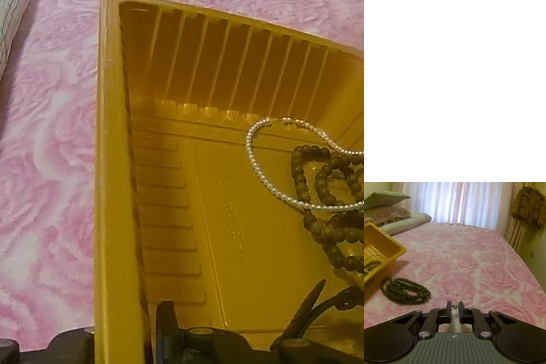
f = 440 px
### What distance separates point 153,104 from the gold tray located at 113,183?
approximately 6.2 inches

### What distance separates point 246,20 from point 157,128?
approximately 3.8 inches

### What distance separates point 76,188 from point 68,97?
approximately 5.4 inches

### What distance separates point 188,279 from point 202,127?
approximately 4.6 inches

